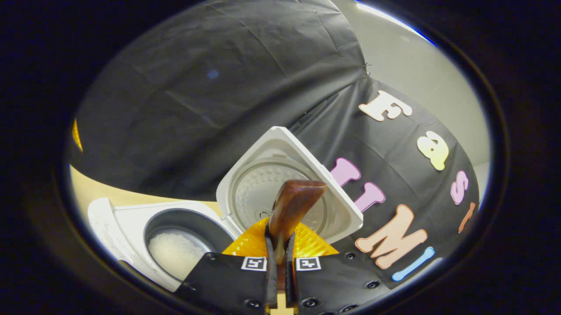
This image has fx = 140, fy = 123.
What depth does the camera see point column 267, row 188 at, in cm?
21.3 centimeters.
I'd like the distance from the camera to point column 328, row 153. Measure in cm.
67.5 centimeters.
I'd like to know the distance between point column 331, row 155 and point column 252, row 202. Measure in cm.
55.1 centimeters.
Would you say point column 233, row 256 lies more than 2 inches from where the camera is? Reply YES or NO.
YES.
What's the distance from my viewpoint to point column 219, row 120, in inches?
22.7 inches.
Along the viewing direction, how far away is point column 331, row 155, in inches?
26.4 inches.
